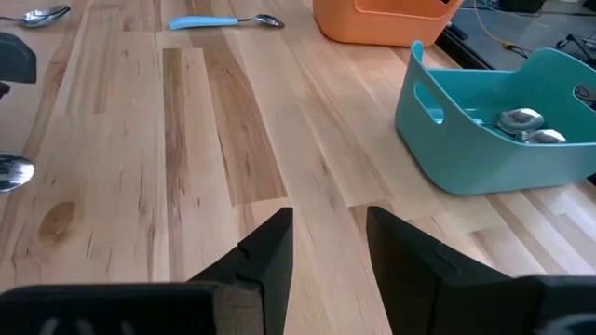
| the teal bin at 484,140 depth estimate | 21.0 cm. |
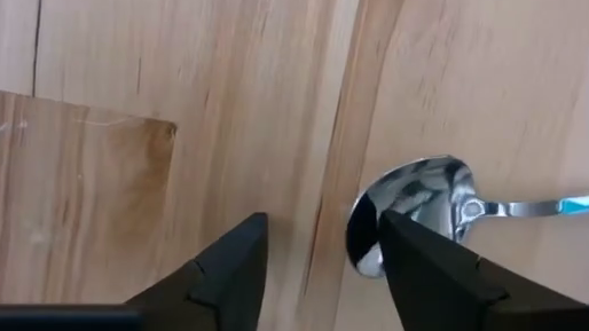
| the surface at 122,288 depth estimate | 10.1 cm. |
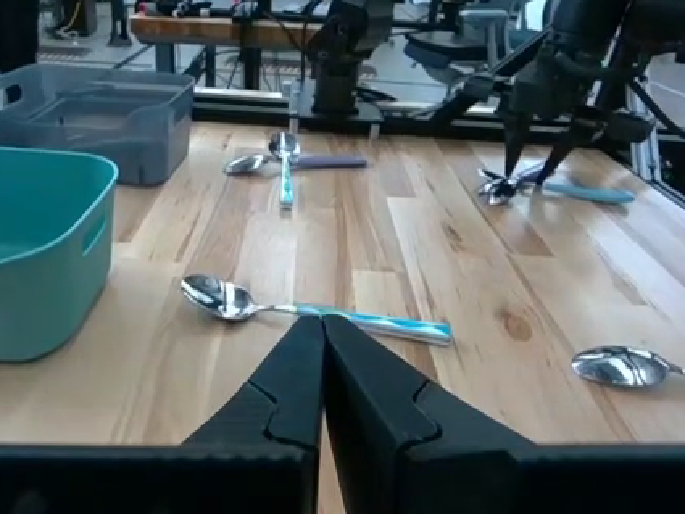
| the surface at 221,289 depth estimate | 33.9 cm. |
